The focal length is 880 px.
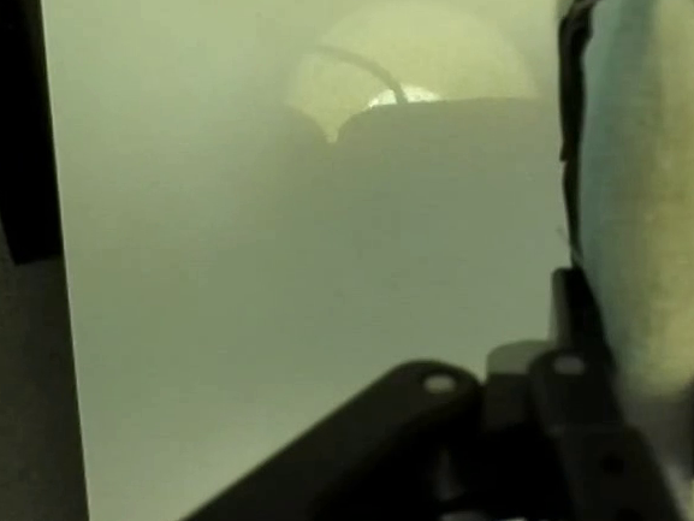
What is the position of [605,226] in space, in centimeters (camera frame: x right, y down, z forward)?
(4.1, -0.5, 13.5)

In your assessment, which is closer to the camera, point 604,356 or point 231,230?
point 604,356

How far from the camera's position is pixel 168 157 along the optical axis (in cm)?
40.1

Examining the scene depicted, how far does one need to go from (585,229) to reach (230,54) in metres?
0.286

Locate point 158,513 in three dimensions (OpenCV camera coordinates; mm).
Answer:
(-85, 115, 419)

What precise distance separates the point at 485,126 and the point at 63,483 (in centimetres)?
98.4

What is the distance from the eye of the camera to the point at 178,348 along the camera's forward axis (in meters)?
0.411

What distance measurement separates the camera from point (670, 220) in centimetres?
12.9

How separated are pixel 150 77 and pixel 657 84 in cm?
30.5

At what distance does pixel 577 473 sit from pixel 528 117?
1.102 ft

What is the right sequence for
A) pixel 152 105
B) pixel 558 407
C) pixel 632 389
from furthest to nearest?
pixel 152 105
pixel 632 389
pixel 558 407

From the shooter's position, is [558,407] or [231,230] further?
[231,230]

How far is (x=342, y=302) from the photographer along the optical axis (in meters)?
0.414

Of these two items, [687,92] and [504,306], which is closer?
[687,92]

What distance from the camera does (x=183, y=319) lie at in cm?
41.0

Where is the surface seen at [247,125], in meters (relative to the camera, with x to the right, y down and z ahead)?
(-0.044, -0.060, 0.402)

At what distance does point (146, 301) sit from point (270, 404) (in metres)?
0.073

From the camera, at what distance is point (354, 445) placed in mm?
108

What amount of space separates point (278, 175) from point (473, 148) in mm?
91

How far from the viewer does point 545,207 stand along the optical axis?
1.367ft

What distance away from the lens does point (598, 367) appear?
0.126 metres

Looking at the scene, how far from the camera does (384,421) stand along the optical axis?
11.3cm

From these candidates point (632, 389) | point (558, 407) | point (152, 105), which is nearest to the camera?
point (558, 407)
